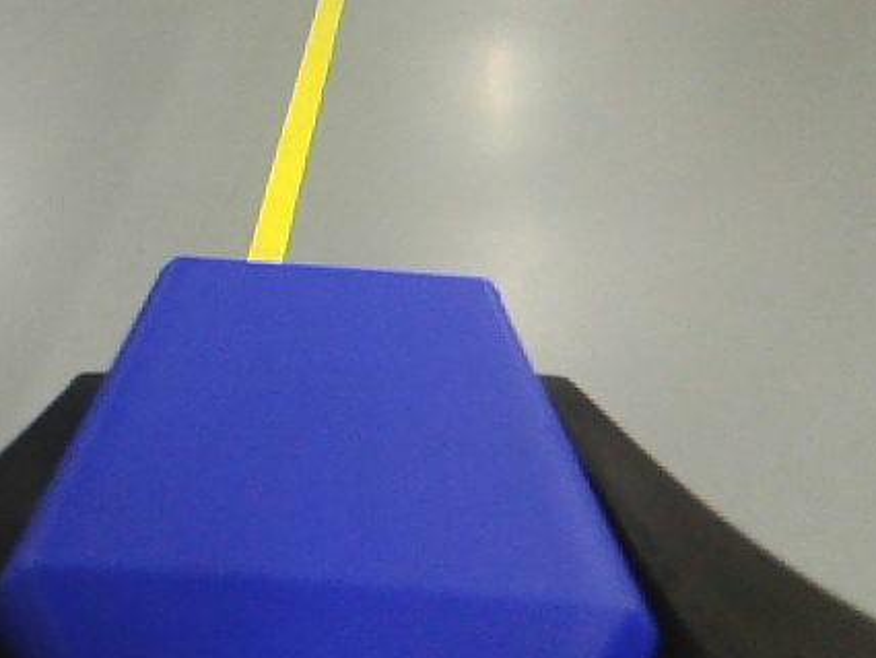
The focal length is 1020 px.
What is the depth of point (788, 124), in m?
2.056
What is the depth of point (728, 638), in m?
0.072
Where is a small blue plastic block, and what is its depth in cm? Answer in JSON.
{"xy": [320, 512], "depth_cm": 8.4}
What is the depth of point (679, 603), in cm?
7.6
